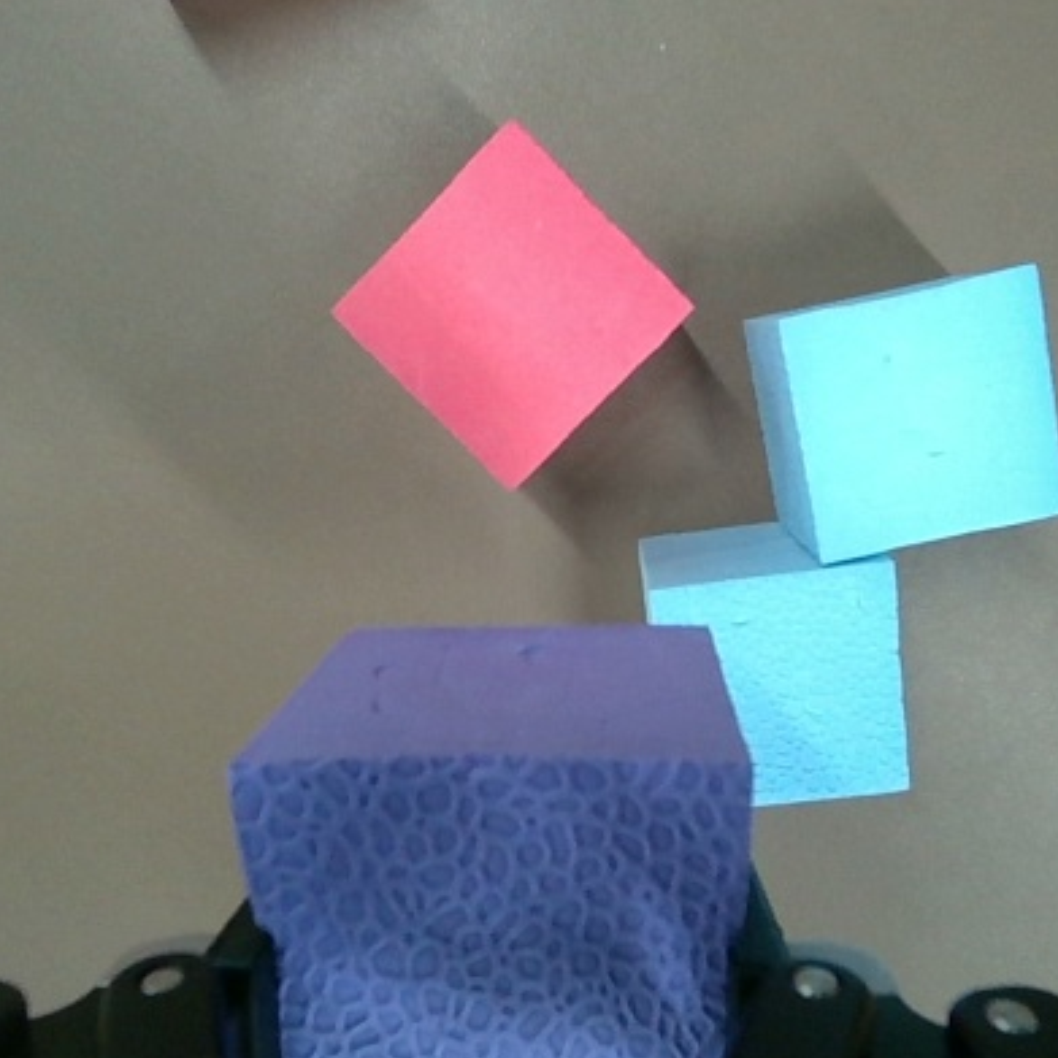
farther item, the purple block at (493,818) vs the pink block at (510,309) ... The pink block.
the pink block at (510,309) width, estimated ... 6 centimetres.
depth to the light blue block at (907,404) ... 25 centimetres.
